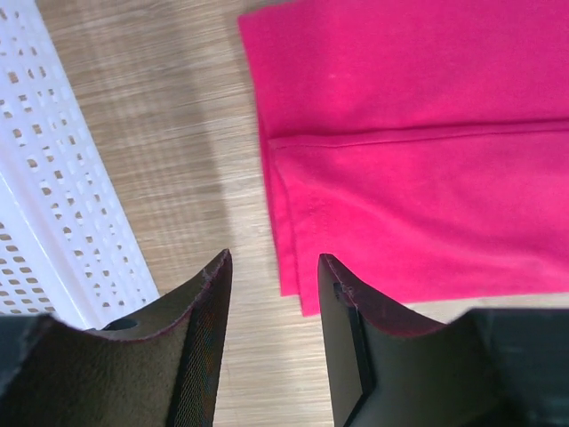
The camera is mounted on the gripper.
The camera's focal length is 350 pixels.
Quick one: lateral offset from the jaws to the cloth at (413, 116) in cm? It's 7.5 cm to the right.
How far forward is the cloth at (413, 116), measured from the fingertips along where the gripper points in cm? Around 8.2 cm forward.
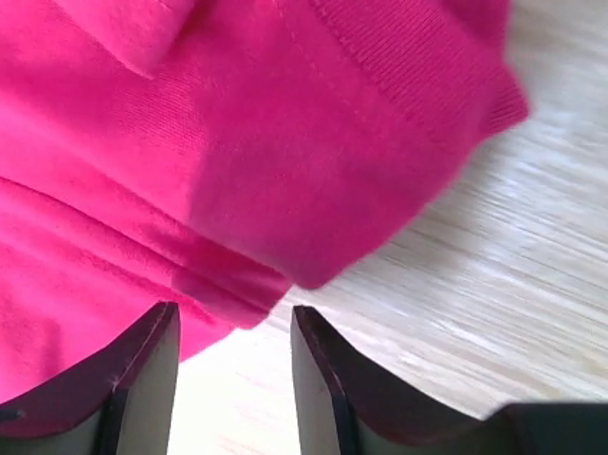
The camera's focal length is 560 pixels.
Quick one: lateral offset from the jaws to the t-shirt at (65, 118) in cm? It's 4.3 cm to the left.
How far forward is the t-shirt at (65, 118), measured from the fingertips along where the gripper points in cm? Around 3.6 cm forward.
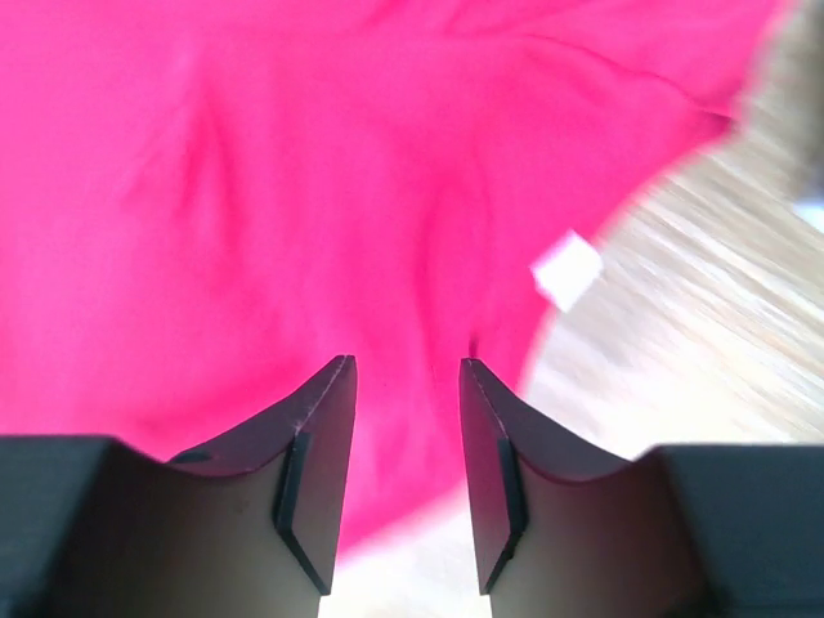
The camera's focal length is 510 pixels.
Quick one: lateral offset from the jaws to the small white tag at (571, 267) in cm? It's 7.8 cm to the right.
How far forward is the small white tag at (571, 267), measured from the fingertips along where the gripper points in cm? Around 8.8 cm forward.
